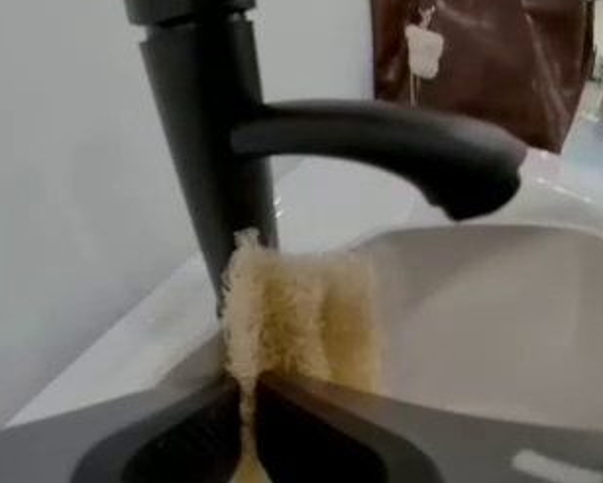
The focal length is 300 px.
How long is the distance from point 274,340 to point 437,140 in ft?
0.291

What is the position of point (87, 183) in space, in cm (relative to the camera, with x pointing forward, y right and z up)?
(14.1, -12.2, 3.4)

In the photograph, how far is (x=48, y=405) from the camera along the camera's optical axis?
0.375 feet

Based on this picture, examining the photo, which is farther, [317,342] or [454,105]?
[454,105]

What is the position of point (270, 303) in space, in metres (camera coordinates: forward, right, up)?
(0.116, -0.012, -0.025)

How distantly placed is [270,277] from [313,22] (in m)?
0.319

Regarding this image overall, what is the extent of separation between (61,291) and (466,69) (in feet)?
1.875

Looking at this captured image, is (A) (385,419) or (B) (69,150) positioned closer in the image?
(A) (385,419)

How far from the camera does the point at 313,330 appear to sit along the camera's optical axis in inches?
4.71

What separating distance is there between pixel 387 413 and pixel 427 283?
9.7 cm

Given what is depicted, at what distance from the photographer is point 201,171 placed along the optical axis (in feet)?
0.320

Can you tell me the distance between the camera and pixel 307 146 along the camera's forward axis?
0.088 m

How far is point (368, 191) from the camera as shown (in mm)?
283

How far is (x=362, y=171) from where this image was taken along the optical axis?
0.308 m

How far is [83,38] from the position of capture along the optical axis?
0.112m

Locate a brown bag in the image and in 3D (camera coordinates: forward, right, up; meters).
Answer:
(480, 57), at (0.397, 0.286, 0.274)

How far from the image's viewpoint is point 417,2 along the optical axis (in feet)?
1.316

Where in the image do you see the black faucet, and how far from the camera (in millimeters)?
[234,87], 86 millimeters

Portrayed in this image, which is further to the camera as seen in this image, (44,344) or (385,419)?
(44,344)
